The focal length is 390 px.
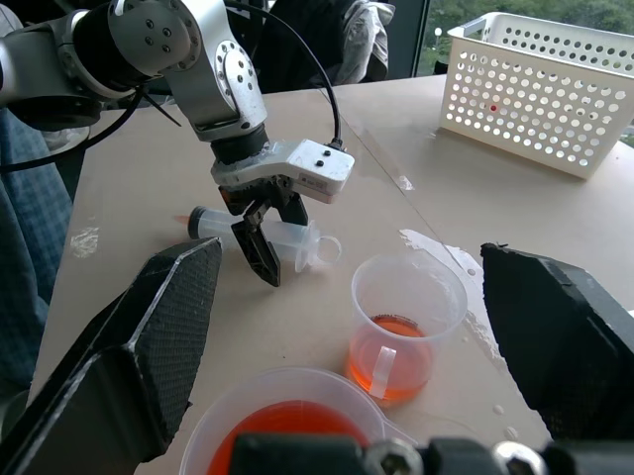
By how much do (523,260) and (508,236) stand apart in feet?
1.219

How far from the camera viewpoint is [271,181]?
0.318 meters

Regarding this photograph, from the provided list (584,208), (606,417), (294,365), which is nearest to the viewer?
(606,417)

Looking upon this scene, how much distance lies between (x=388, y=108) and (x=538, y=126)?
9.01 inches

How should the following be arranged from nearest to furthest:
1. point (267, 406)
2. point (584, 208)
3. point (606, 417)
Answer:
point (606, 417) < point (267, 406) < point (584, 208)

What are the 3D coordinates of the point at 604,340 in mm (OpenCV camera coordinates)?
(46, 16, 61)

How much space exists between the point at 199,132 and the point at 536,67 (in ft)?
1.366

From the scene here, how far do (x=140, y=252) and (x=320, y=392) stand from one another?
0.256m

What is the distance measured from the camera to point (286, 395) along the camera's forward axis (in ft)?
0.728

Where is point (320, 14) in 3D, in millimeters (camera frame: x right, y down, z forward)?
(19, -589, 1008)

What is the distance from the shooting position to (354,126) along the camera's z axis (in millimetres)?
600

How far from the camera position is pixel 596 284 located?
0.072m

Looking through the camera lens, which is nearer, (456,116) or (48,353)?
(48,353)

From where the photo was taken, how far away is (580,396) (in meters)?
0.065

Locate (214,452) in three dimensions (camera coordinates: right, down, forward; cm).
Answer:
(-5.0, 10.9, 19.8)

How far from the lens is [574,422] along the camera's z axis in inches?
2.61

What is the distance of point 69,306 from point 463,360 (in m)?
0.341

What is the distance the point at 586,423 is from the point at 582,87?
1.685 ft

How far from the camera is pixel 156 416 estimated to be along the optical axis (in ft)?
0.216

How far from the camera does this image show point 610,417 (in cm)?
6.1

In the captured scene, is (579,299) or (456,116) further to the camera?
(456,116)

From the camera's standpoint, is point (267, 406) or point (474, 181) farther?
point (474, 181)

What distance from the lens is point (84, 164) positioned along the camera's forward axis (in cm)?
51.4
